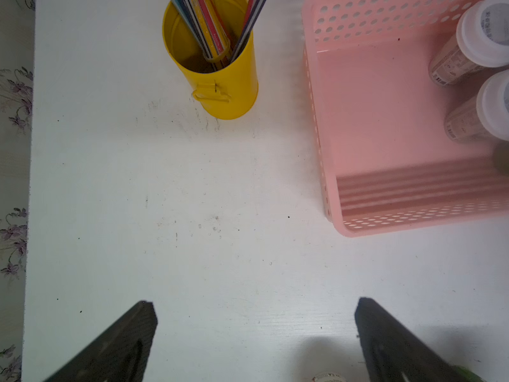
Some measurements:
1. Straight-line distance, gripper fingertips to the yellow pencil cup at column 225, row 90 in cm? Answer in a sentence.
The separation between the fingertips and the yellow pencil cup at column 225, row 90 measures 21 centimeters.
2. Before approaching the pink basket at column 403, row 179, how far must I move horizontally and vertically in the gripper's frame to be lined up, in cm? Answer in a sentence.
In the tool frame, pointing the fingers straight at the pink basket at column 403, row 179 calls for a shift of 20 centimeters right and 4 centimeters down.
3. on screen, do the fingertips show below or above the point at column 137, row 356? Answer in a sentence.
The fingertips appear above the point at column 137, row 356 in the image.
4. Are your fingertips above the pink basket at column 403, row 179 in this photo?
No.
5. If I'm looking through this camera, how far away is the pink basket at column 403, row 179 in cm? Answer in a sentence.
The pink basket at column 403, row 179 has a depth from the camera of 30 centimeters.
